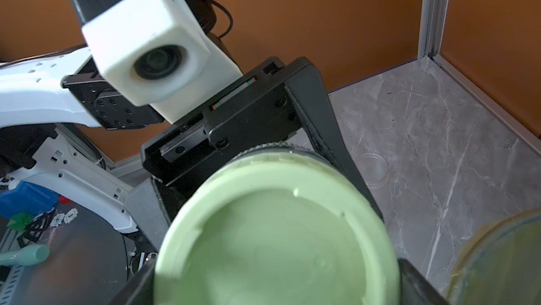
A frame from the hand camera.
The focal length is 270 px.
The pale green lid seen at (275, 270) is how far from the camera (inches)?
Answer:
Roughly 3.5 inches.
